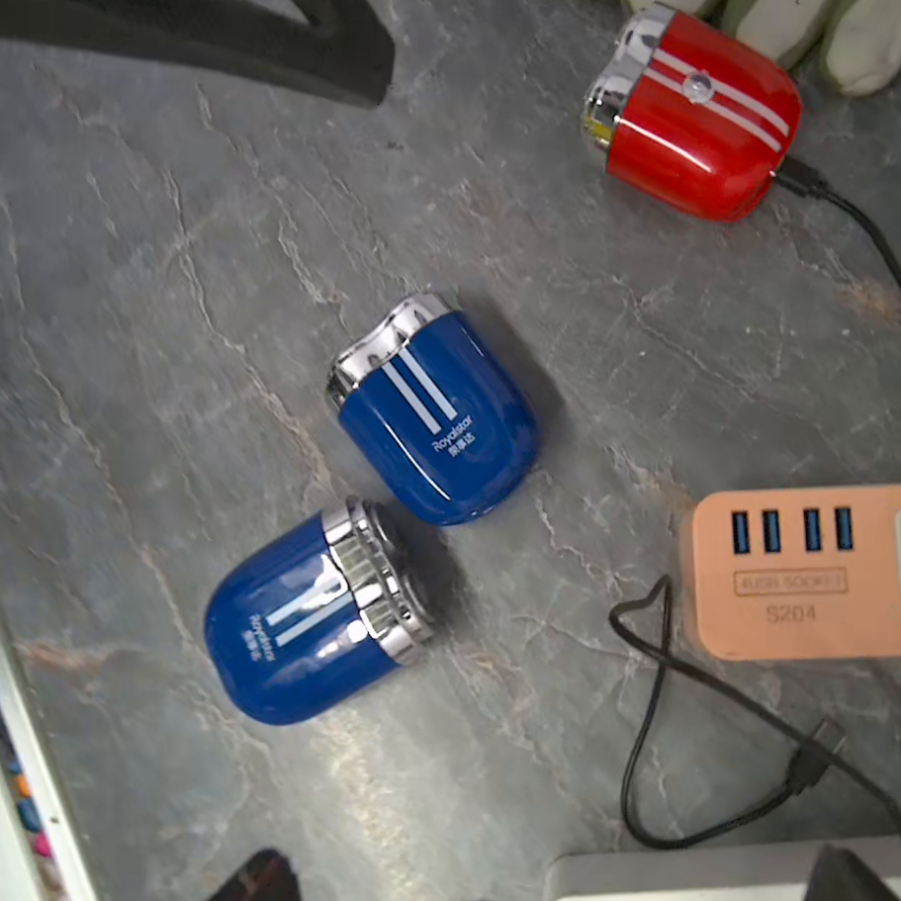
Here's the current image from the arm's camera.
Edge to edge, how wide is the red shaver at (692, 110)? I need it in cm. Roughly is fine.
I'd put it at 7 cm.
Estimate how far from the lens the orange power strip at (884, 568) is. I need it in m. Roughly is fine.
Its depth is about 0.20 m.
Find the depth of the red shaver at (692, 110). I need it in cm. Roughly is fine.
Somewhere near 22 cm.
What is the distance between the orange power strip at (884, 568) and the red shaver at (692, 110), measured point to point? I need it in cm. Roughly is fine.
About 15 cm.
